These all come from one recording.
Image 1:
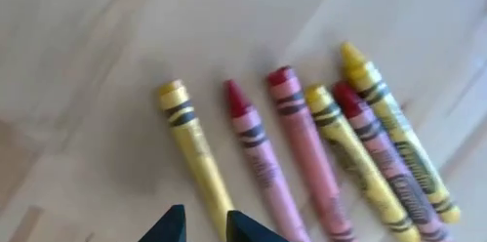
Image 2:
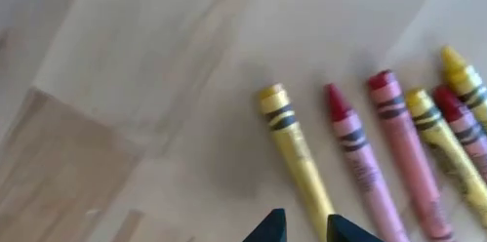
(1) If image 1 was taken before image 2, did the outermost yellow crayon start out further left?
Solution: Yes.
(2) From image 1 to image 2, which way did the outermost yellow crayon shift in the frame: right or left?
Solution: Right.
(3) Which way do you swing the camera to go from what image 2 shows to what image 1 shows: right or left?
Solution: Right.
